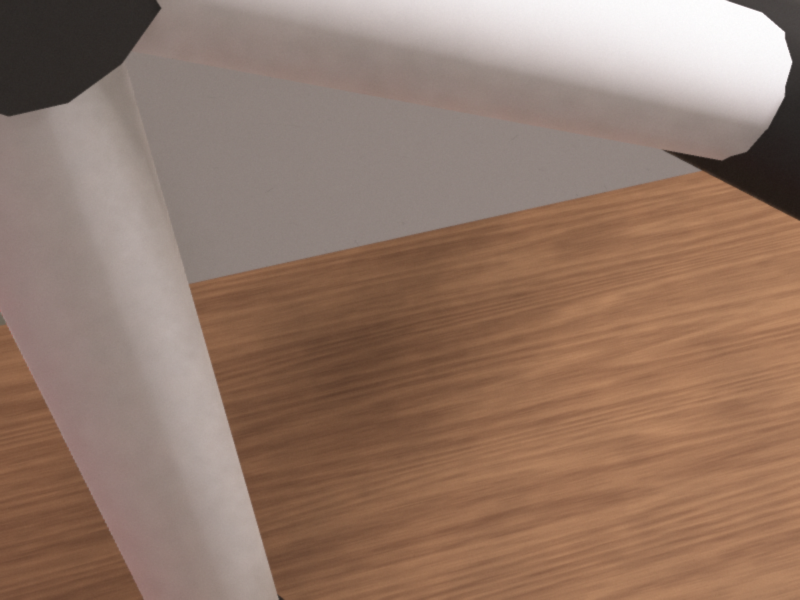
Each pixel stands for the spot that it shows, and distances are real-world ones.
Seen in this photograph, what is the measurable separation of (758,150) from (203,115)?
63.15 inches

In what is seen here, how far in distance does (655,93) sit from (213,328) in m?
0.473

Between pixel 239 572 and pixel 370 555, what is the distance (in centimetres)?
24.3

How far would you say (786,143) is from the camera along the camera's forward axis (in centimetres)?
38.6

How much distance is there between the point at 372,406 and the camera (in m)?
0.740

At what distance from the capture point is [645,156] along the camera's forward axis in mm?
1860

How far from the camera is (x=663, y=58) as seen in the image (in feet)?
1.126

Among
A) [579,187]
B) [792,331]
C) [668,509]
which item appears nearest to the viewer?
[668,509]

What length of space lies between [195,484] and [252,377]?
0.369 meters

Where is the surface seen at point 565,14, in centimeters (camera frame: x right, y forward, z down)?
(4.1, 31.6, -7.1)

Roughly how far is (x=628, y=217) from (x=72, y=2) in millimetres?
634

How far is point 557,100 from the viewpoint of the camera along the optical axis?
330 mm

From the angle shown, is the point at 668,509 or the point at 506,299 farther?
the point at 506,299

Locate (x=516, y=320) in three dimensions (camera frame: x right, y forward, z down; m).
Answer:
(0.072, 0.777, 0.013)

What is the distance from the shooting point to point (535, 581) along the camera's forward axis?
0.670 meters

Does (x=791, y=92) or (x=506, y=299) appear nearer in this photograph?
(x=791, y=92)

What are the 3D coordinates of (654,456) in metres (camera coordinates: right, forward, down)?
(0.144, 0.717, 0.089)

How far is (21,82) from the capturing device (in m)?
0.229

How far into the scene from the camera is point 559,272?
800mm

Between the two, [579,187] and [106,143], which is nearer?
[106,143]

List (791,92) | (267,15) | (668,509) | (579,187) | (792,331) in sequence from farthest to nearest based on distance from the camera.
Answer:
(579,187) → (792,331) → (668,509) → (791,92) → (267,15)

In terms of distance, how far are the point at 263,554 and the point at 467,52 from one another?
0.243m

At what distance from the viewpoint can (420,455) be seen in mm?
719
